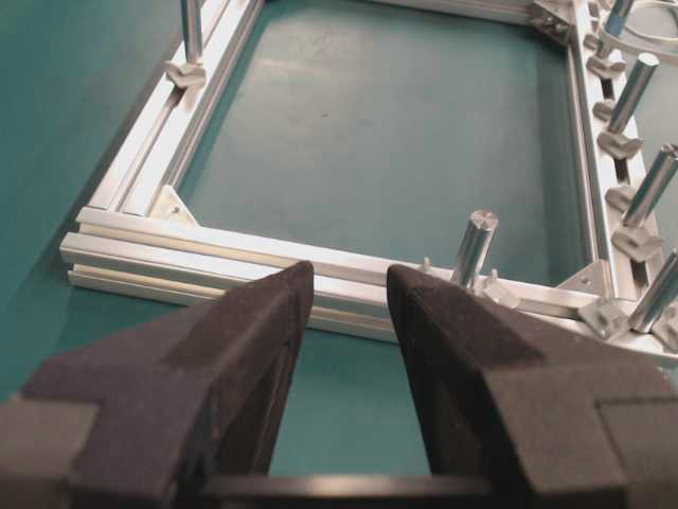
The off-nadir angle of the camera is 41 deg.
